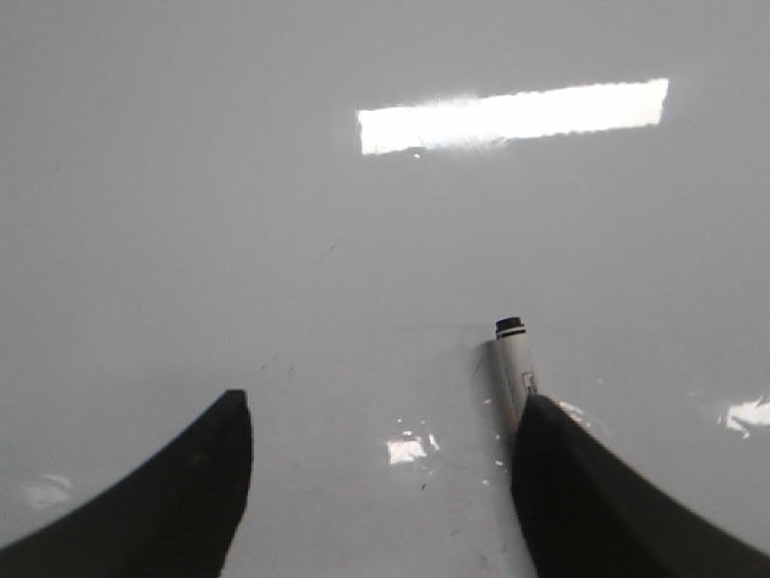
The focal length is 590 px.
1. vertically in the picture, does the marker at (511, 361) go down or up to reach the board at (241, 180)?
up
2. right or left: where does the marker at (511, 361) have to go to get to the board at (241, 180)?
left
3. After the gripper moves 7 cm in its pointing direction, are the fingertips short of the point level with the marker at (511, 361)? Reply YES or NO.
YES
